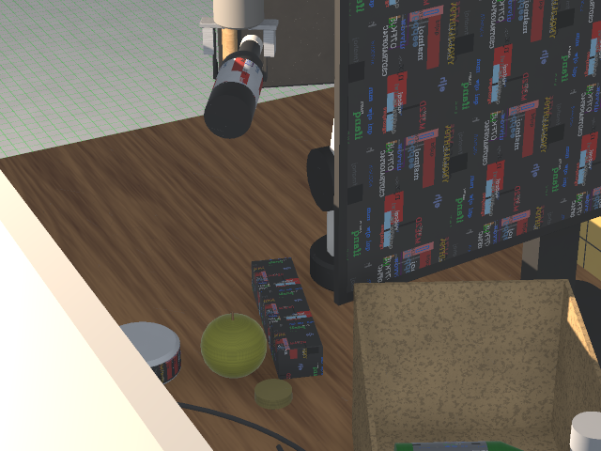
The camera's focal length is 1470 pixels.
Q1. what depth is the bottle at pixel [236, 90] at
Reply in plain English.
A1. I'd say 1.81 m.

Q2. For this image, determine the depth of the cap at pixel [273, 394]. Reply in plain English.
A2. Approximately 1.48 m.

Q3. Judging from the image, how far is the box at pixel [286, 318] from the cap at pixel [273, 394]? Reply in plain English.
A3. Estimated: 0.10 m.

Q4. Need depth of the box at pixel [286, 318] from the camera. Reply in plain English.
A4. Its depth is about 1.56 m.

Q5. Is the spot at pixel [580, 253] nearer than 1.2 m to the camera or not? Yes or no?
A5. no

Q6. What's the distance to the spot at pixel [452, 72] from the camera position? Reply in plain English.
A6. Its depth is about 1.33 m.

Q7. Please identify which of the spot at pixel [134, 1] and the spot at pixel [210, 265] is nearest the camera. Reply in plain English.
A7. Should be the spot at pixel [210, 265].

